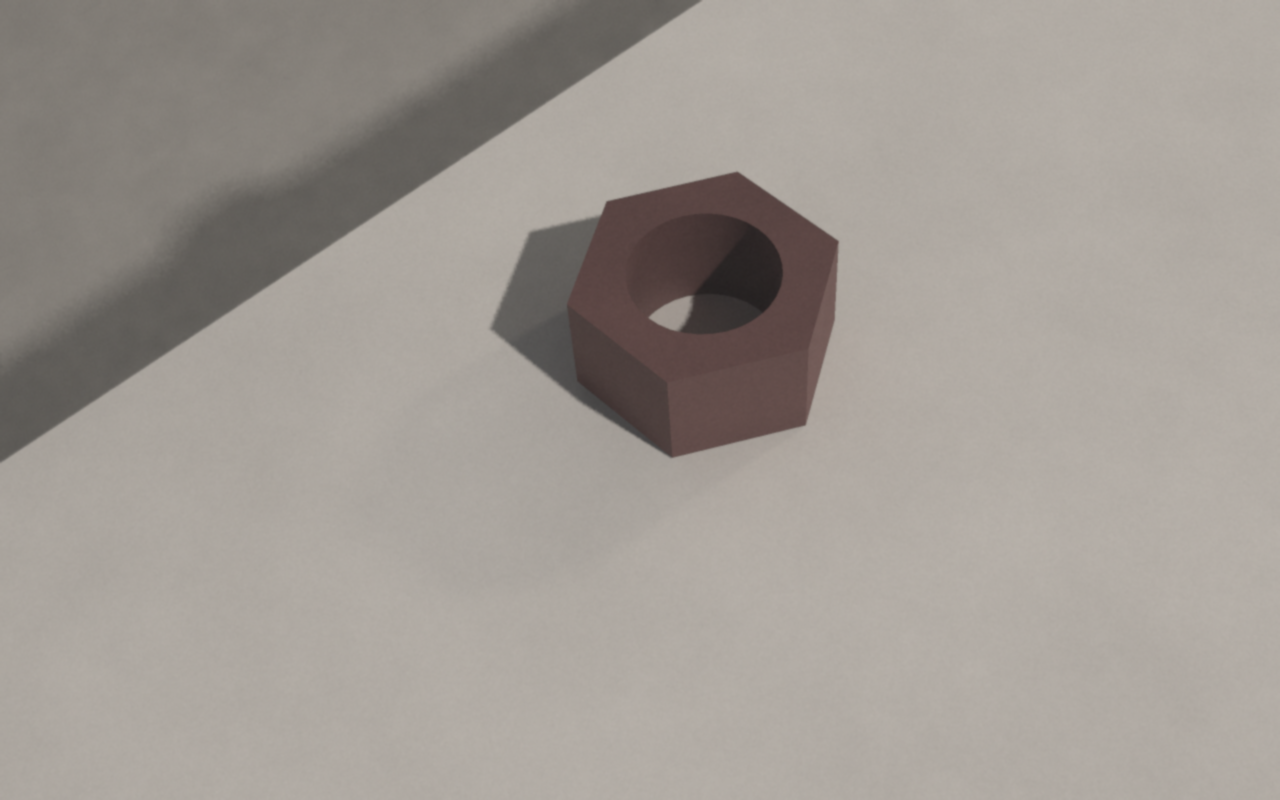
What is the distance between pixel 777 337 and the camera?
0.907 ft

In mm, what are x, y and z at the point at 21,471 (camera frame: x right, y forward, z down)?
(-101, 295, 12)

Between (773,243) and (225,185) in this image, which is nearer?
(773,243)

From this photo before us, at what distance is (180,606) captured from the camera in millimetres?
278

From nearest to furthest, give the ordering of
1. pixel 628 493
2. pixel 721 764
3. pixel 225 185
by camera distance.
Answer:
pixel 721 764 → pixel 628 493 → pixel 225 185

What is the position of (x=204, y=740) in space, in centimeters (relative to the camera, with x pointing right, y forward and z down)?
(-6.3, 26.4, 5.0)

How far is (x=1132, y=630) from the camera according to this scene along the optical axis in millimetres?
267

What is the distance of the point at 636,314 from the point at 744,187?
0.031 metres

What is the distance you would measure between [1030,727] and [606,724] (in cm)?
6.1

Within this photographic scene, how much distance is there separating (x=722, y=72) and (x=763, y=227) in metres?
0.061

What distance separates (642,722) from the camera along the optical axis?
10.32 inches

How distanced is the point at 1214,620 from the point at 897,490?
0.051 meters

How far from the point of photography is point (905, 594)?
0.272 metres

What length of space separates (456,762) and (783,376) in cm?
7.6

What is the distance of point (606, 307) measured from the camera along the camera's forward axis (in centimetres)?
28.2

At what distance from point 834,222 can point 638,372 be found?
0.191ft

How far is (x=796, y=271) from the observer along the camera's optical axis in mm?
284

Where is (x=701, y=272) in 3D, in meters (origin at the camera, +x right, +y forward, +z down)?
(0.010, 0.304, -0.021)

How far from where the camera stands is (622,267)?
0.286m

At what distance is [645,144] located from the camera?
0.330m

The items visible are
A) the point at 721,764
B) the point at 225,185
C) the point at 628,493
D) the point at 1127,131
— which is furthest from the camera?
the point at 225,185

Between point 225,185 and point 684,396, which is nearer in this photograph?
point 684,396
